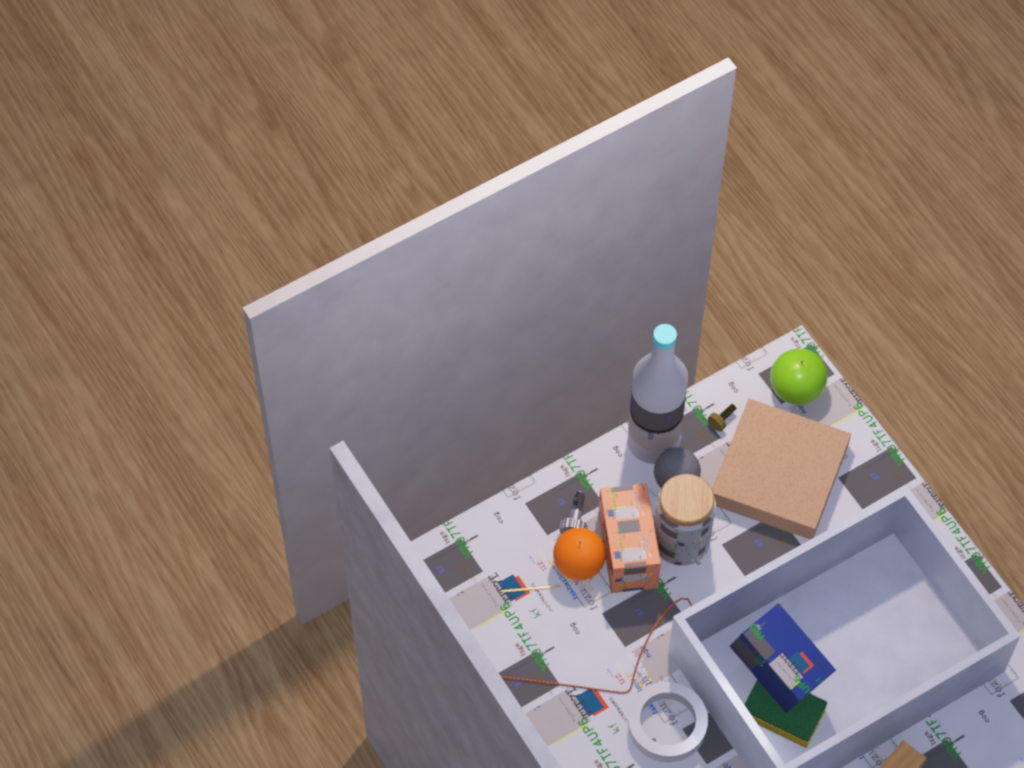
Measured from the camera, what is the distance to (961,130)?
4673mm

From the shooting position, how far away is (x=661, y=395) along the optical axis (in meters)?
3.450

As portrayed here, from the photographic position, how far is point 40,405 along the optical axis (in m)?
4.384

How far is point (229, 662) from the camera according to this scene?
4.149m

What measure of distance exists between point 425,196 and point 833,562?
1370mm

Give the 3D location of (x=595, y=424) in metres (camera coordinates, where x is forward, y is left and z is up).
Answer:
(4.210, -0.139, -0.067)

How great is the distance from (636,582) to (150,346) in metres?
1.289

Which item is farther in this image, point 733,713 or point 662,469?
point 662,469

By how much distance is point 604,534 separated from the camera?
11.541 feet

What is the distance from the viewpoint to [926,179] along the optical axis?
181.87 inches

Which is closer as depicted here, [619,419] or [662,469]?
[662,469]

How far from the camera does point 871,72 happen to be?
4737 mm

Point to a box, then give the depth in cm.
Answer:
[782,657], 334.7 cm

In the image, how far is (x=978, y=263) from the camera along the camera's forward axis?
178.39 inches

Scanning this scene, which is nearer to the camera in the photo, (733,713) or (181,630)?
(733,713)

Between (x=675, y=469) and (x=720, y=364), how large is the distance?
910 mm

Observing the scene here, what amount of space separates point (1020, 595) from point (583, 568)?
1.052 meters

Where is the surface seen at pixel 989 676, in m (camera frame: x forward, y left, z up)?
(3.437, -0.648, -0.397)
